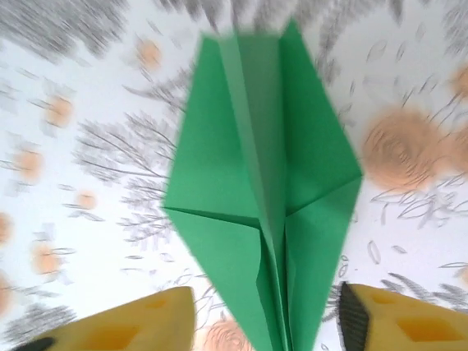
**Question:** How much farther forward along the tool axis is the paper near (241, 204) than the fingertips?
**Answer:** Still 7.8 cm.

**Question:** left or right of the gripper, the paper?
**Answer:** Left!

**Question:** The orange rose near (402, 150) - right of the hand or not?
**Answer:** Yep.

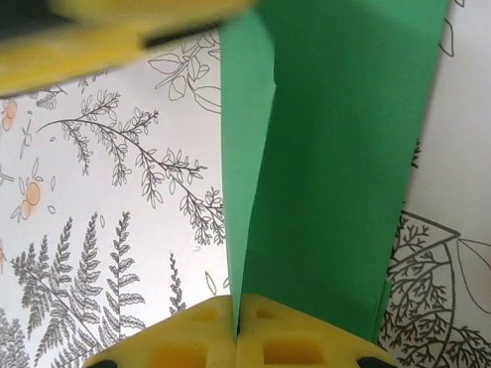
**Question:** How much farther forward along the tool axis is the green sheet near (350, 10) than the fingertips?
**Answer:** Still 4.4 cm.

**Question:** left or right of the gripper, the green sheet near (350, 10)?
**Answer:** Right!

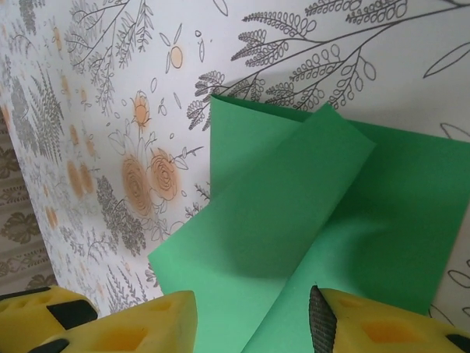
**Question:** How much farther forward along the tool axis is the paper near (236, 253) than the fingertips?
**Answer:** Still 1.4 cm.

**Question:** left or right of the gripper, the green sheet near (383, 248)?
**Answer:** Right!

